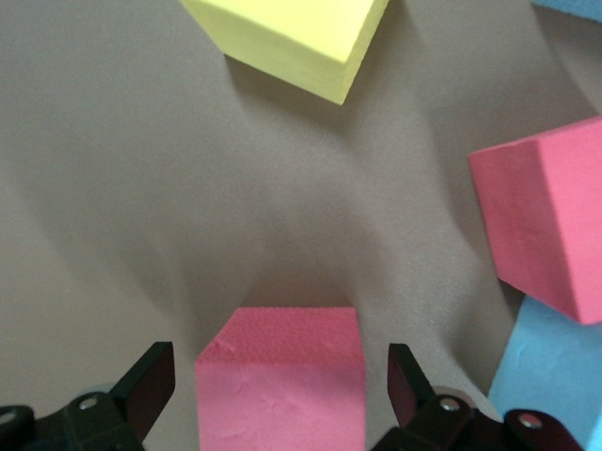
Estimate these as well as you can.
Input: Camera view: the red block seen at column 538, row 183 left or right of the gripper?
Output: Right.
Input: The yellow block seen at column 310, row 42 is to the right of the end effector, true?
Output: Yes.
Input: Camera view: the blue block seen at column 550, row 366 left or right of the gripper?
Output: Right.
